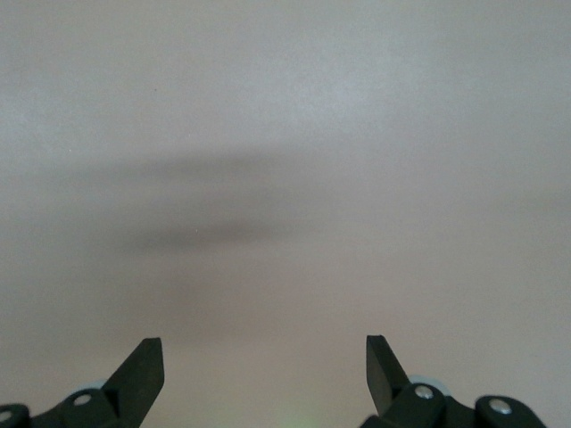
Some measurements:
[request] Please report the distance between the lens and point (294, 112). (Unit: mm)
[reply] About 508 mm from the camera.
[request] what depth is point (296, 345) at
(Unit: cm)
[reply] Roughly 61.7 cm.
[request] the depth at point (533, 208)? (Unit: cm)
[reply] 56.1 cm or so.
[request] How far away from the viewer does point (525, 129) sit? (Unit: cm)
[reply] Around 52.6 cm.
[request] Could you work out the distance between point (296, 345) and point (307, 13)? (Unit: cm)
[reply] Estimated: 53.2 cm.
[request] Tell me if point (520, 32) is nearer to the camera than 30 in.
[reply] yep
